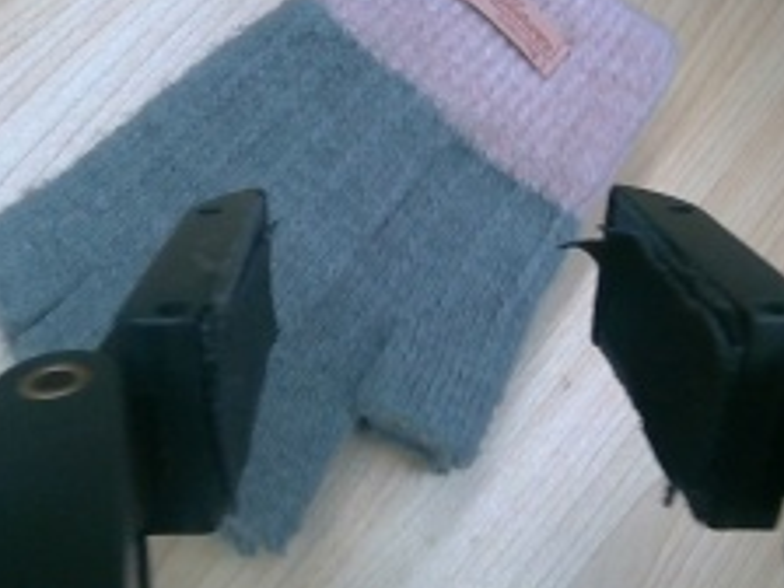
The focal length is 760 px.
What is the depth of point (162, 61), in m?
0.198
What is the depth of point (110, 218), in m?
0.174
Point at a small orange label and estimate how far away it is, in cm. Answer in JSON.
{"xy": [505, 12], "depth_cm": 17.4}
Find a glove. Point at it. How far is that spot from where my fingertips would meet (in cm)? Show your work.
Where the fingertips would meet: pixel (450, 313), depth ≈ 11.4 cm
Glove: pixel (344, 211), depth ≈ 17.9 cm
Ahead = object depth - fingertip depth = 17.9 - 11.4 = 6.5 cm
Right of the fingertips ≈ -1.9 cm
Down from the fingertips ≈ -2.0 cm
Total distance = √(ahead² + right² + down²) = √(6.5² + (-1.9)² + (-2.0)²) = 7.1 cm
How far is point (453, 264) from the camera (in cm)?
18.0
